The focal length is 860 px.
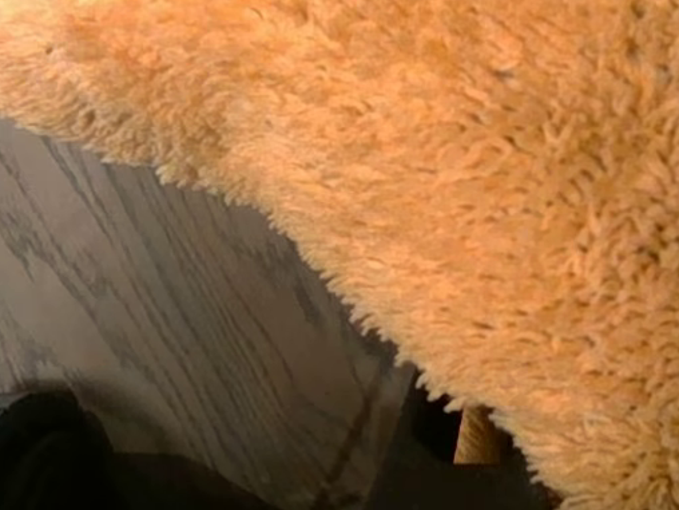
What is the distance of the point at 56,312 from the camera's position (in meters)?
0.521

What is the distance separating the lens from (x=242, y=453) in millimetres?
548

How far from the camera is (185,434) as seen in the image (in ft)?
1.797

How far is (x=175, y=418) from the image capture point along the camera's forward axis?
543 millimetres

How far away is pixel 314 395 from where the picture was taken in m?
0.521

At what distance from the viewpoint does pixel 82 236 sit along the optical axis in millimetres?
497

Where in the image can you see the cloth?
[476,115]
